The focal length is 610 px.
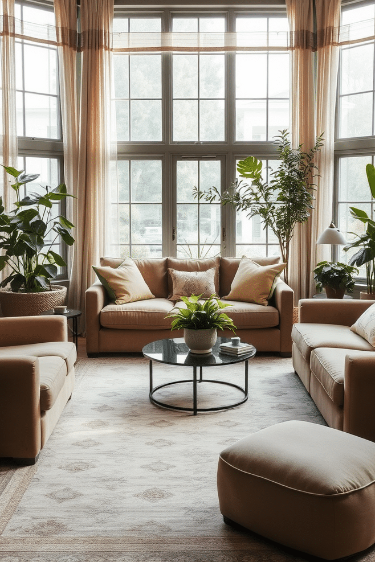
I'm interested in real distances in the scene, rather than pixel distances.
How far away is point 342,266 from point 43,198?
2877mm

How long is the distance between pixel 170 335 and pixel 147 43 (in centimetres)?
318

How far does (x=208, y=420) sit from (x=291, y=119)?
3.58 meters

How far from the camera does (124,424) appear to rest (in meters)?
4.04

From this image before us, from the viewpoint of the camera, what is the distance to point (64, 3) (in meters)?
6.22

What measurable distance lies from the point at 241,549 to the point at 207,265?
3.85m

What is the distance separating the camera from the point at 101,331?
5.66 metres

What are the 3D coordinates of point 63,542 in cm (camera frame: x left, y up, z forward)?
(52, -110, 266)

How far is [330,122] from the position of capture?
623 centimetres

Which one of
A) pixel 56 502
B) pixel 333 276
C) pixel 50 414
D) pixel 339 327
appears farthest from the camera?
pixel 333 276

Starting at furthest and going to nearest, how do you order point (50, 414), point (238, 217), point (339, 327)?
1. point (238, 217)
2. point (339, 327)
3. point (50, 414)

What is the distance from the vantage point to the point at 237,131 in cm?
662

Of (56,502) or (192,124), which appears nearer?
(56,502)

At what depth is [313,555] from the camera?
2481mm

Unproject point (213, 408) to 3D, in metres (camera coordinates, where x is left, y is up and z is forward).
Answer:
(-0.18, -0.88, 4.31)

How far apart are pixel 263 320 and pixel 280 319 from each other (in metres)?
0.17

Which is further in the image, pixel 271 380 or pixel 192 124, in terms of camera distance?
pixel 192 124

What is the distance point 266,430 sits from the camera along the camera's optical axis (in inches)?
114

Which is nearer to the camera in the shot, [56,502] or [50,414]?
[56,502]

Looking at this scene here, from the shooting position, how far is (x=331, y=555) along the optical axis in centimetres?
243

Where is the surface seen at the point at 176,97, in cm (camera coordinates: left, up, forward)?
(12, 203, 660)

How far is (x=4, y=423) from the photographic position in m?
3.38

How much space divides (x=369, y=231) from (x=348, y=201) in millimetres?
899
